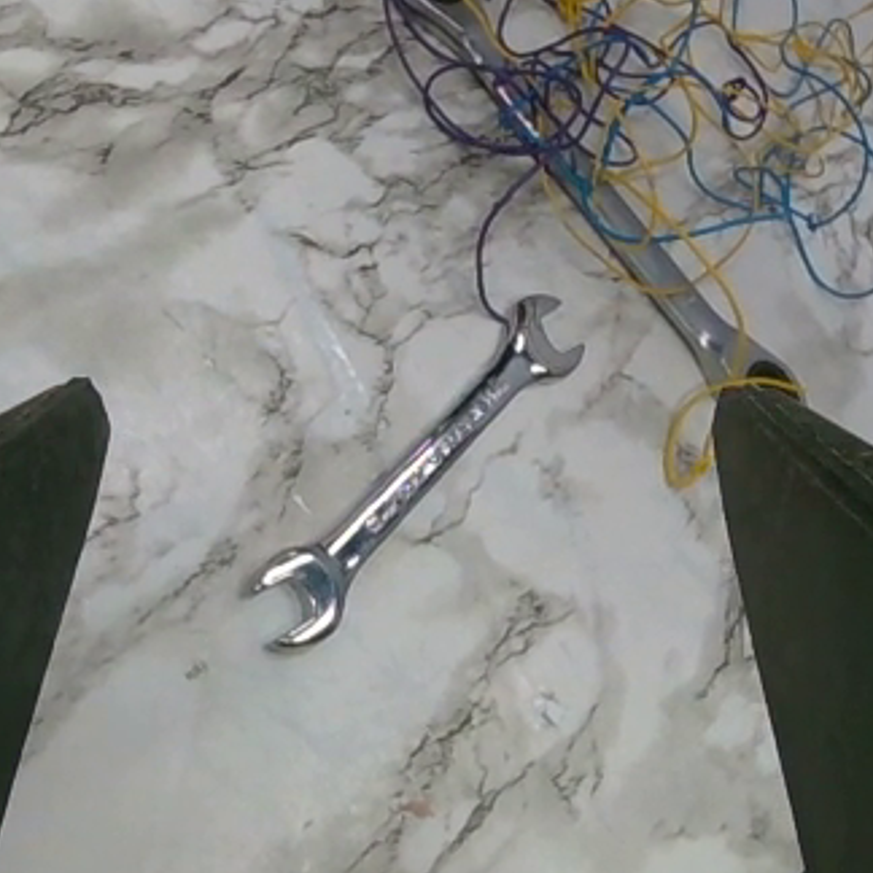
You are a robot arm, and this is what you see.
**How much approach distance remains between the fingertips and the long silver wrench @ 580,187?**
That'd be 7.7 in.

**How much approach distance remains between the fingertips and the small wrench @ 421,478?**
That'd be 2.9 in.

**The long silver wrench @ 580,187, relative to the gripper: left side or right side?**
Easy: right.

